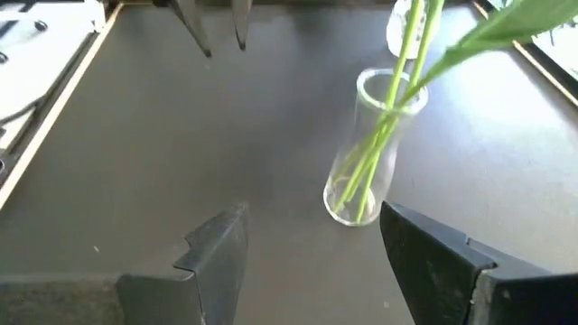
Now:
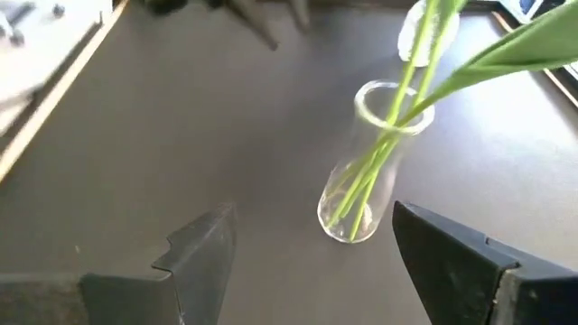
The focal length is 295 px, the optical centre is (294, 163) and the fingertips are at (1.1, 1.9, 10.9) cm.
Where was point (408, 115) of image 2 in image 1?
[405, 96]
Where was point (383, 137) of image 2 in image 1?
[382, 120]
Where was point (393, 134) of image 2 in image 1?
[392, 115]
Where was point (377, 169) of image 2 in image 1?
[379, 152]
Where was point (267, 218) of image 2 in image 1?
[275, 207]
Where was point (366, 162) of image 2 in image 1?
[367, 146]
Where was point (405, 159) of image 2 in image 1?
[404, 141]
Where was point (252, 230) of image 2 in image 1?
[261, 220]
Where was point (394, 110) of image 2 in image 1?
[391, 94]
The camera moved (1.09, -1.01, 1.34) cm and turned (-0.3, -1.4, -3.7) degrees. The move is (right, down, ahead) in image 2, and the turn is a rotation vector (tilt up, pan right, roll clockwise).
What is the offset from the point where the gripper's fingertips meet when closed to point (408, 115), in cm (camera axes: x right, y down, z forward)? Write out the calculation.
Same point in image 1: (405, 96)
Lens distortion: small
Corrected for the turn = (405, 96) rotated by (0.3, 1.4, 3.7) degrees = (418, 101)
Parallax in y = 101 − 115 = -14 px
Pixels from centre = 101 − 163 = -62 px
Depth = (focal length × move down − pixels from centre × move ahead) ÷ parallax = (295 × (-1.01) − (-62) × 1.34) ÷ (-14) = (-297.95 − (-83.08)) ÷ (-14) = -214.87 ÷ (-14) = 15.3 cm
Right of the camera = (x − centre x) × depth ÷ focal length = (408 − 294) × 15.3 ÷ 295 = 5.9 cm
Down from the camera = (y − centre y) × depth ÷ focal length = (115 − 163) × 15.3 ÷ 295 = -2.5 cm
Offset = (right, down, depth) − fingertips = (5.9, -2.5, 15.3) − (1.1, 1.9, 10.9) = (4.8, -4.4, 4.4) cm
If I closed now, would that point be between the fingertips? no
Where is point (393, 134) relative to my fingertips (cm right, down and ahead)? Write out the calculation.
Same point in image 1: (392, 115)
Lens distortion: small
Corrected for the turn = (392, 115) rotated by (0.3, 1.4, 3.7) degrees = (403, 120)
Parallax in y = 120 − 134 = -14 px
Pixels from centre = 120 − 163 = -43 px
Depth = (focal length × move down − pixels from centre × move ahead) ÷ parallax = (295 × (-1.01) − (-43) × 1.34) ÷ (-14) = (-297.95 − (-57.62)) ÷ (-14) = -240.33 ÷ (-14) = 17.2 cm
Right of the camera = (x − centre x) × depth ÷ focal length = (393 − 294) × 17.2 ÷ 295 = 5.8 cm
Down from the camera = (y − centre y) × depth ÷ focal length = (134 − 163) × 17.2 ÷ 295 = -1.7 cm
Offset = (right, down, depth) − fingertips = (5.8, -1.7, 17.2) − (1.1, 1.9, 10.9) = (4.7, -3.6, 6.3) cm
If I closed now, would that point be between the fingertips? no
